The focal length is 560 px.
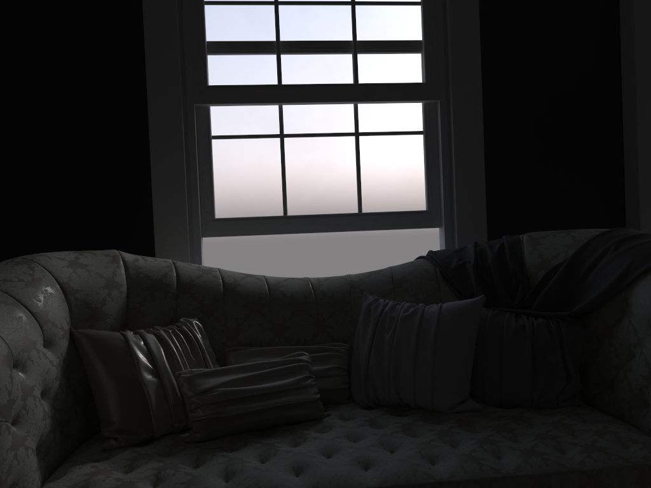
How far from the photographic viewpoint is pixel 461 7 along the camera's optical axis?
3.16 m

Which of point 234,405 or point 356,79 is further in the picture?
point 356,79

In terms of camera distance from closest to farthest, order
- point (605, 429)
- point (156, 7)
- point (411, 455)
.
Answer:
point (411, 455) < point (605, 429) < point (156, 7)

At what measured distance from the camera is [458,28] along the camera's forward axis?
3159 mm

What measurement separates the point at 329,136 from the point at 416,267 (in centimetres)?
97

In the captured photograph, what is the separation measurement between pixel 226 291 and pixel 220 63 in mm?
1327

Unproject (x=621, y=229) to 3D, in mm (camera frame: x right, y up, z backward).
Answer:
(1246, 110, -2373)

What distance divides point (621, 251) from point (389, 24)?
5.88ft

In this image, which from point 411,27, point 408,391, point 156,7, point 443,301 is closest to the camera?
point 408,391

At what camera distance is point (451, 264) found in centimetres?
265

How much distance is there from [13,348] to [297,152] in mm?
1860

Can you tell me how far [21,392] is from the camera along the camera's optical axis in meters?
1.71

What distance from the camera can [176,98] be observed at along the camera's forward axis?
3.00 meters

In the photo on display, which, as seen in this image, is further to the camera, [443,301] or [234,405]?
[443,301]

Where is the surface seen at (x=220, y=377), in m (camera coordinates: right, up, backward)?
(-0.39, -0.45, -2.07)

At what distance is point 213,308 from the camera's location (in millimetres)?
2485

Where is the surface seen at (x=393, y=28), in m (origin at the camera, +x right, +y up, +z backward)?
(0.38, 1.28, -3.18)

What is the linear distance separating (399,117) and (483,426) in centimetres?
187

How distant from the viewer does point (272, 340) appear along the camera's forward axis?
2490 mm

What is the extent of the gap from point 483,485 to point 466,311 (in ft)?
2.52

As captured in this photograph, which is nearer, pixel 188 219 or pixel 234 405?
pixel 234 405

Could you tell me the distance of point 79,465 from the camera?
1.80 m

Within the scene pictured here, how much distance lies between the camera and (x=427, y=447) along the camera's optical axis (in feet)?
5.96
